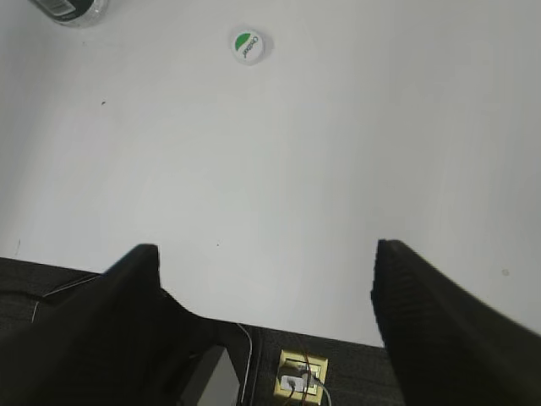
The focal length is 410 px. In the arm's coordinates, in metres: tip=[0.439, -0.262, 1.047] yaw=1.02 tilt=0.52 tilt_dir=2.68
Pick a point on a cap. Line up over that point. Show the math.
Cap: pixel (248, 46)
Spot straight below the gripper: (278, 241)
Error right in the image ≈ -0.026 m
Error up in the image ≈ 0.184 m
Image right, in the arm's axes = (cos(yaw), sin(yaw)) = (cos(1.02), sin(1.02)) = (0.523, 0.852)
Image up, in the arm's axes = (-sin(yaw), cos(yaw)) = (-0.852, 0.523)
Move = error right × image right + error up × image up = -0.026 × (0.523, 0.852) + 0.184 × (-0.852, 0.523) = (-0.170, 0.074) m
New position = tip + move = (0.439, -0.262) + (-0.170, 0.074) = (0.269, -0.188) m
Length of the move = √((-0.170)² + 0.074²) = 0.185 m
Lined up before the move (within 0.02 m)? 0.185 ≥ 0.02, so no
